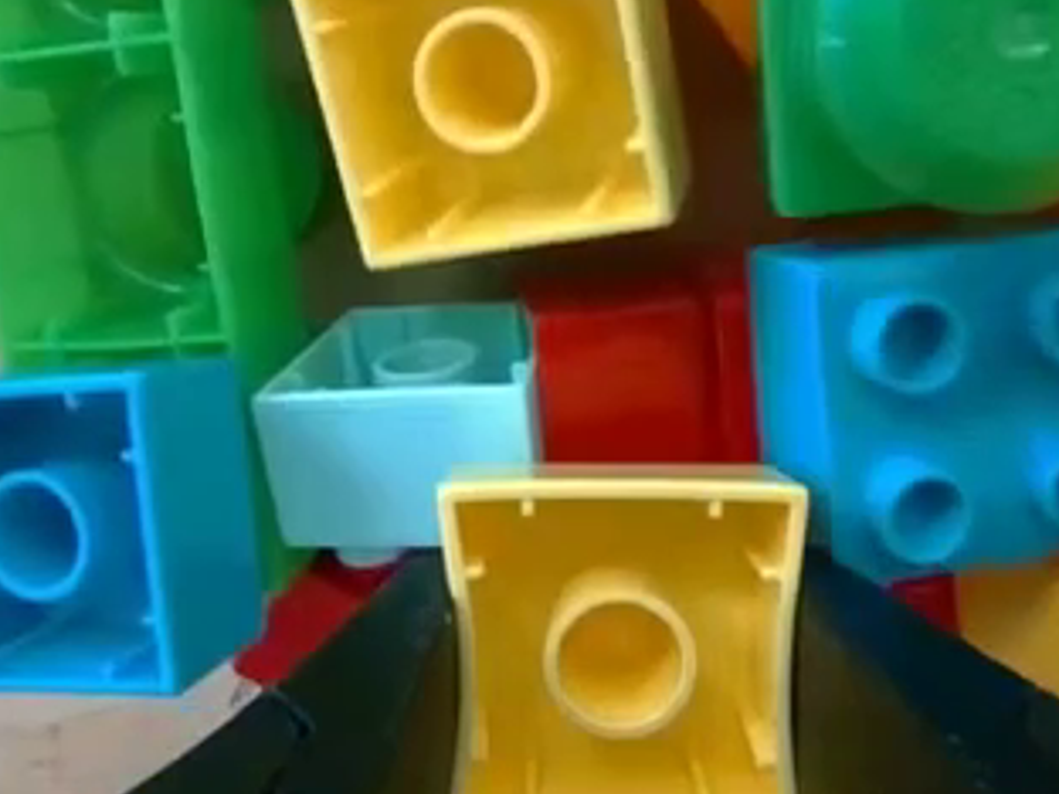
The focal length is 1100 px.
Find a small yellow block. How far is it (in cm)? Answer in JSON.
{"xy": [480, 1], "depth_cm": 10.5}
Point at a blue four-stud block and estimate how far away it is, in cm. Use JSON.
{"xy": [948, 354], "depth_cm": 9.7}
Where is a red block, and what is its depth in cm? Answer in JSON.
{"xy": [320, 598], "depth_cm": 13.5}
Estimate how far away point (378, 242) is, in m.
0.11
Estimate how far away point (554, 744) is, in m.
0.10
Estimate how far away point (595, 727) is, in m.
0.10
